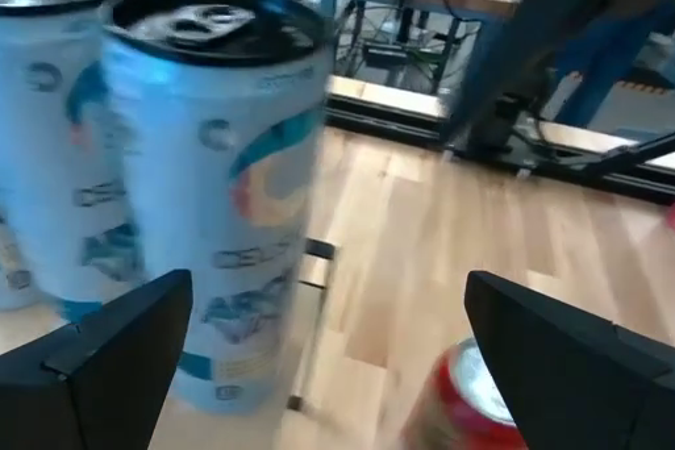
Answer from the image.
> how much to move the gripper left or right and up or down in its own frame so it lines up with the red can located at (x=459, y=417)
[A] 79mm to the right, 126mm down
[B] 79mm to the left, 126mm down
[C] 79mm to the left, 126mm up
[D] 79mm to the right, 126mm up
A
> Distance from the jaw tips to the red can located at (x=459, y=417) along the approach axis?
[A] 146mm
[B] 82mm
B
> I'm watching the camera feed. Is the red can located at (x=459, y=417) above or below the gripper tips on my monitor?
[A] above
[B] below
B
